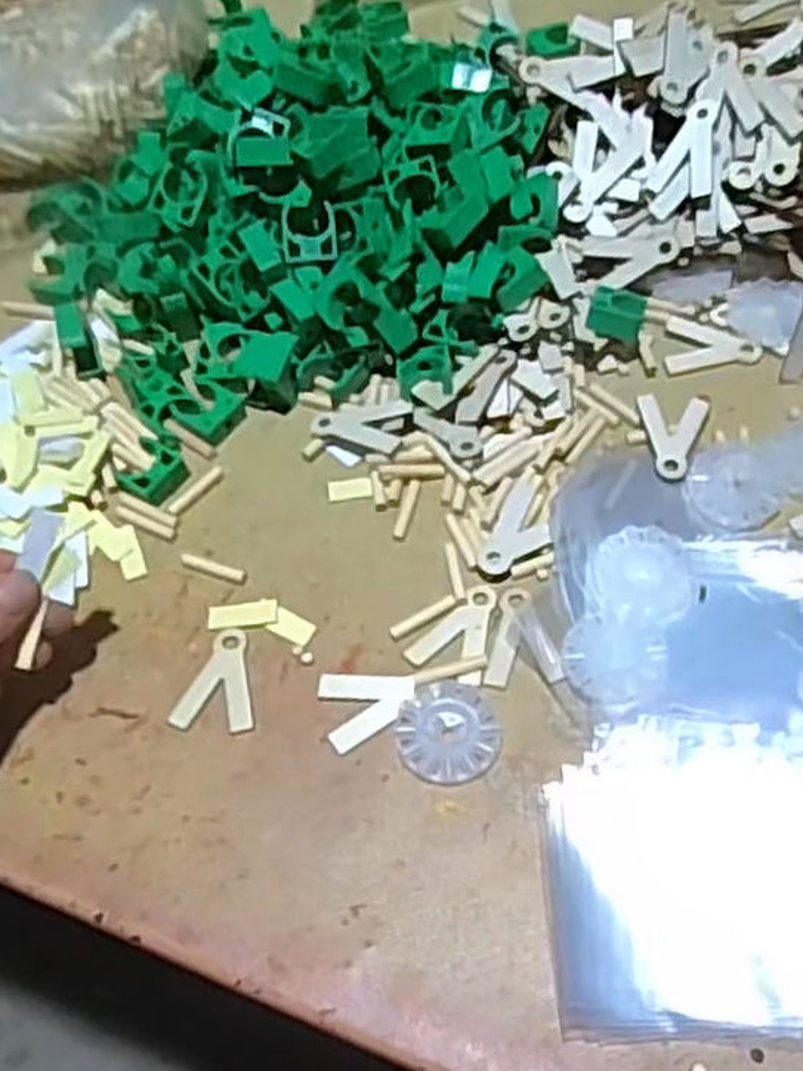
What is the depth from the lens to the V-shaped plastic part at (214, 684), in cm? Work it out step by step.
Edge pixels: (233, 630), (234, 735)
Real size across the line of sight ≈ 4.1 cm
Size in pixels = sqrt((234 - 233)^2 + (735 - 630)^2) = 105 px
Focal length ≈ 1000 px
Depth = focal length * real size / size in pixels = 1000 * 4.1 / 105 = 39.0 cm
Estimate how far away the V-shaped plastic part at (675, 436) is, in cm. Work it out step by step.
Edge pixels: (640, 396), (680, 481)
Real size across the line of sight ≈ 4.1 cm
Size in pixels = sqrt((680 - 640)^2 + (481 - 396)^2) = 94 px
Depth = focal length * real size / size in pixels = 1000 * 4.1 / 94 = 43.6 cm
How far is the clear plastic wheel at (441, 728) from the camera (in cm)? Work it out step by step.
Edge pixels: (394, 734), (501, 734)
Real size across the line of sight ≈ 4.0 cm
Size in pixels = 501 - 394 = 107 px
Depth = focal length * real size / size in pixels = 1000 * 4.0 / 107 = 37.4 cm
